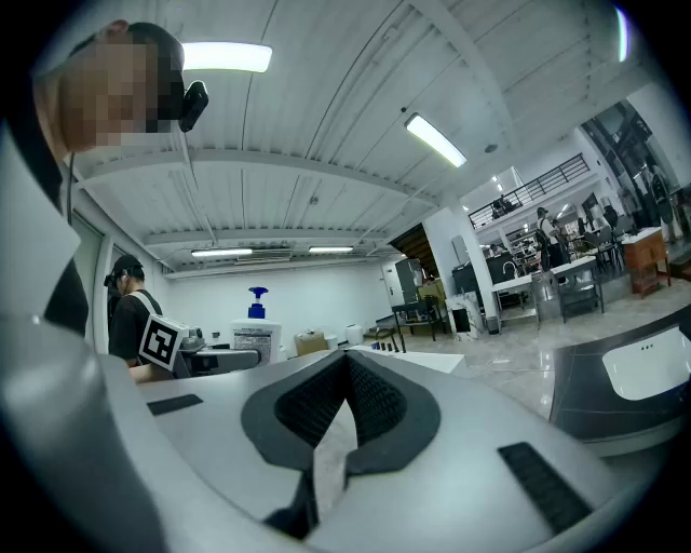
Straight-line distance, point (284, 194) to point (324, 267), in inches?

approx. 122.8 inches

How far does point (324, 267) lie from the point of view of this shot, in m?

approx. 5.213 meters

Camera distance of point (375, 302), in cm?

approx. 567.3 centimeters

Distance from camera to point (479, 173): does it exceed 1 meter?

yes

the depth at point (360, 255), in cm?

approx. 563.5 centimeters

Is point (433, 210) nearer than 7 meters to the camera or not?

yes

